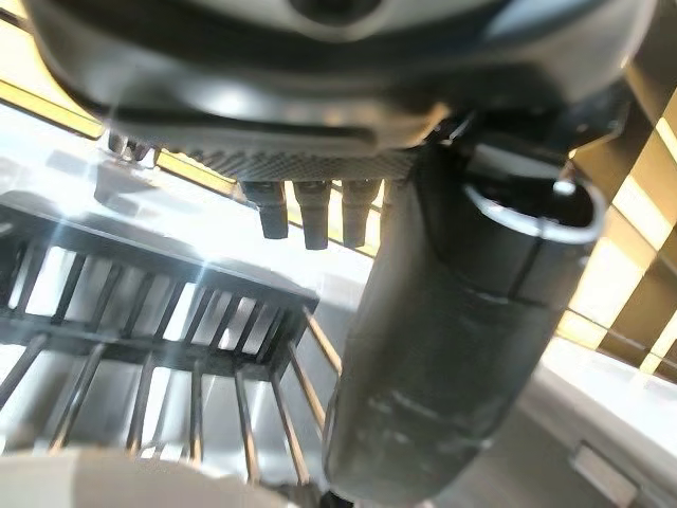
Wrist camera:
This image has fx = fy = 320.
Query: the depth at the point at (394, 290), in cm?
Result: Looks like 6.1 centimeters.
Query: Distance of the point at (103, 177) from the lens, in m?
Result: About 0.223 meters.
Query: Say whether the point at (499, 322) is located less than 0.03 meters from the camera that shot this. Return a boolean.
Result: false
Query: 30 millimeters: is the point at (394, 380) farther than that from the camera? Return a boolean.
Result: true
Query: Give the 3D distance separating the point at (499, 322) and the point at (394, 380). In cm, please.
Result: Approximately 2.4 centimeters.
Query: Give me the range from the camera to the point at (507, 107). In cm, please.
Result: 5.2 centimeters from the camera.
